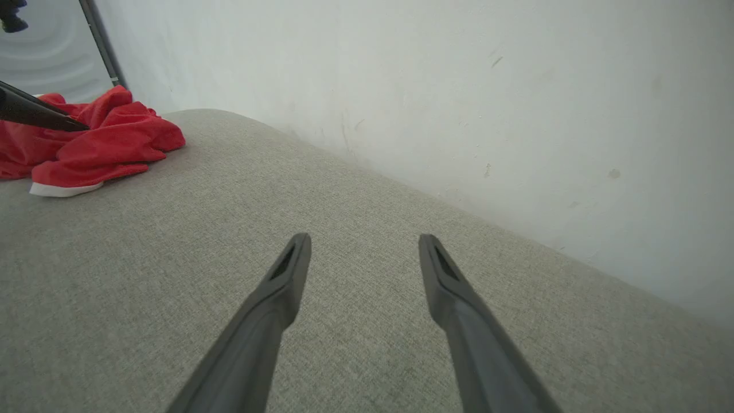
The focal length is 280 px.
1. Depth reading at the pale wall located at 459,86?
(A) 19.3 centimetres
(B) 34.4 centimetres
B
2. Estimate depth: pixel 304,87.
(A) 28.4 centimetres
(B) 52.8 centimetres
B
3. What is the depth value of pixel 564,366?
(A) 14.8 centimetres
(B) 32.5 centimetres
A
4. Calculate the distance from the pale wall located at 459,86 to pixel 120,32.
(A) 664.4 centimetres
(B) 63.6 centimetres
(C) 303.9 centimetres
(D) 139.0 centimetres
D
5. Seen from the camera, which is farther off, pixel 348,183 or pixel 120,32?
(A) pixel 120,32
(B) pixel 348,183
A
